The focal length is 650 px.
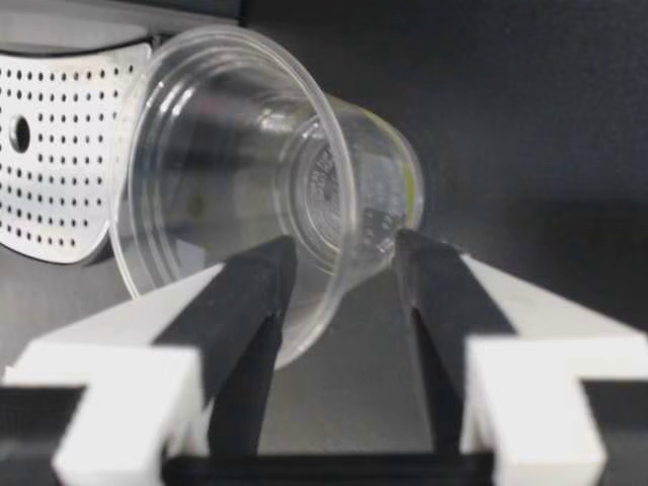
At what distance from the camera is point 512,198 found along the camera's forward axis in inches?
7.61

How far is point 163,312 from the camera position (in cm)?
8.1

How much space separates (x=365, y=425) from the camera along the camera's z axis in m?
0.230

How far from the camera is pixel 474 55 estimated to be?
0.641ft

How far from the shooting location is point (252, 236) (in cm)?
21.6

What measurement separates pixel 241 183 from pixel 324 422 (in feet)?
0.310

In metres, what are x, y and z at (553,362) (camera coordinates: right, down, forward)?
(0.023, 0.011, 0.064)

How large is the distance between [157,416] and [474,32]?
0.170 meters

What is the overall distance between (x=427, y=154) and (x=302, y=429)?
11.5 centimetres

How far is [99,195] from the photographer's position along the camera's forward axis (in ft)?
0.889

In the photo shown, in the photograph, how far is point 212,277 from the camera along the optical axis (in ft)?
0.313

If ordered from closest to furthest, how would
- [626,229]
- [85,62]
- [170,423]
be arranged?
[170,423]
[626,229]
[85,62]

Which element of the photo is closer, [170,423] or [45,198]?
[170,423]

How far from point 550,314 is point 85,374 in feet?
0.170

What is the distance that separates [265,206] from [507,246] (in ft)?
0.263

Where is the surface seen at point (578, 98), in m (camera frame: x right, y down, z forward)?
(0.072, -0.043, 0.179)

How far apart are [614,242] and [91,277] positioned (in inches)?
9.93

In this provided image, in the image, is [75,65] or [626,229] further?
[75,65]

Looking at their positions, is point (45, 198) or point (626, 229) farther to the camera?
point (45, 198)

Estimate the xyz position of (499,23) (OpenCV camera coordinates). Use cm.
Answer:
(5.3, -6.8, 19.0)

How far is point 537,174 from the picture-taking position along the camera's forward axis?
18.8 centimetres

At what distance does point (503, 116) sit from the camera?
19.2cm

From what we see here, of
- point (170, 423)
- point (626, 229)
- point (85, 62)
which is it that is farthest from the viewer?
point (85, 62)
